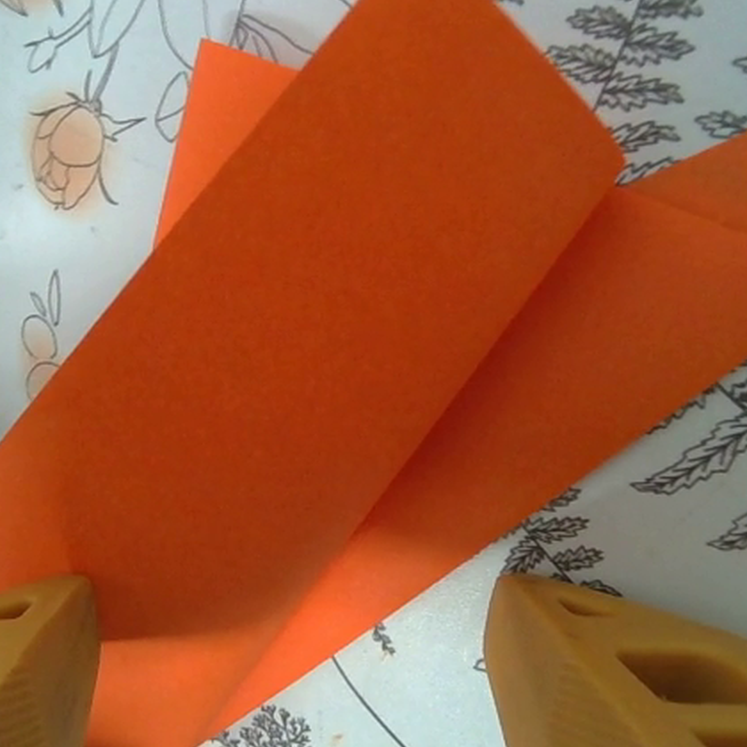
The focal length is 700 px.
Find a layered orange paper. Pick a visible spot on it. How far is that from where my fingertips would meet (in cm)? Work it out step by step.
Where the fingertips would meet: pixel (296, 609), depth ≈ 9.4 cm
Layered orange paper: pixel (406, 315), depth ≈ 7.7 cm
Ahead = object depth - fingertip depth = 7.7 - 9.4 = -1.7 cm
Right of the fingertips ≈ 1.2 cm
Down from the fingertips ≈ -3.8 cm
Total distance = √(ahead² + right² + down²) = √((-1.7)² + 1.2² + (-3.8)²) = 4.3 cm
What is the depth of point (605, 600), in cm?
8.1
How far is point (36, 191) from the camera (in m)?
0.126
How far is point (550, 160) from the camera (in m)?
0.069
